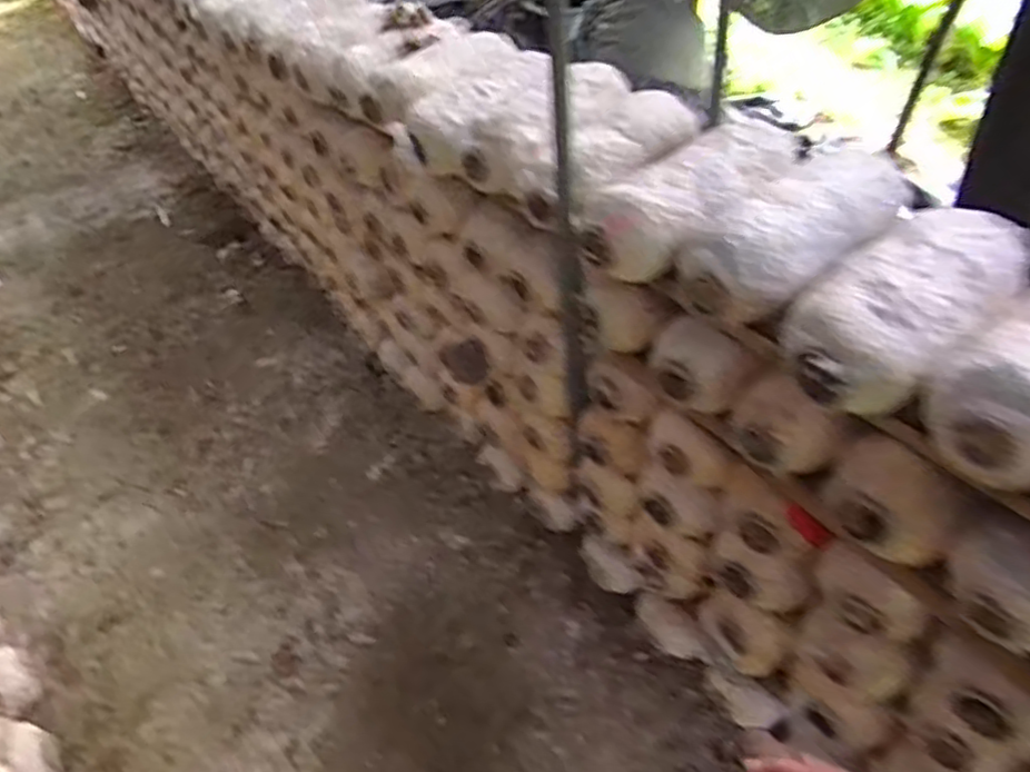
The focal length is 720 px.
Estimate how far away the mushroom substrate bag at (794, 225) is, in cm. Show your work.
Edges: (689, 307), (889, 157)
Real span ≈ 32.4 cm
Apparent span = √((889 − 689)² + (307 − 157)²) = 250 px
Depth = focal length × real span / apparent span = 720 × 32.4 / 250 = 93.3 cm
